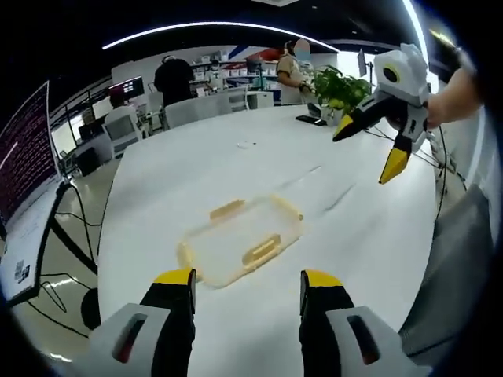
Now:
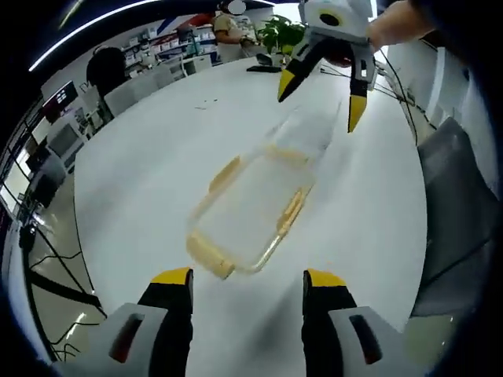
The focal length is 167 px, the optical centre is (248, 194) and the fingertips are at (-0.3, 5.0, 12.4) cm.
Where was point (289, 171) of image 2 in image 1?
[281, 222]
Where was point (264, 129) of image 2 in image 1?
[278, 182]
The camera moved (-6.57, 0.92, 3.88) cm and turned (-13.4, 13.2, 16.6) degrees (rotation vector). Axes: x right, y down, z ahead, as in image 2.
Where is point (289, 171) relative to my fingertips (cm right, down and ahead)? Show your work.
Match in image 1: (281, 222)
Lens distortion: small
Corrected for the turn = (281, 222) rotated by (13.4, -13.2, -16.6) degrees = (243, 178)
Shift in x = 243 - 289 = -46 px
Pixels from centre = 243 - 248 = -5 px
Depth = (focal length * move right - pixels from centre * move ahead) / shift = (167 * (-6.57) - (-5) * 3.88) / (-46) = (-1097.19 - (-19.4)) / (-46) = -1077.79 / (-46) = 23.4 cm
Right of the camera = (x - centre x) * depth / focal length = (289 - 248) * 23.4 / 167 = 5.7 cm
Down from the camera = (y - centre y) * depth / focal length = (171 - 194) * 23.4 / 167 = -3.2 cm
Offset = (right, down, depth) - fingertips = (5.7, -3.2, 23.4) - (-0.3, 5.0, 12.4) = (6.0, -8.2, 11.0) cm
Is that point where the fingertips would close? no
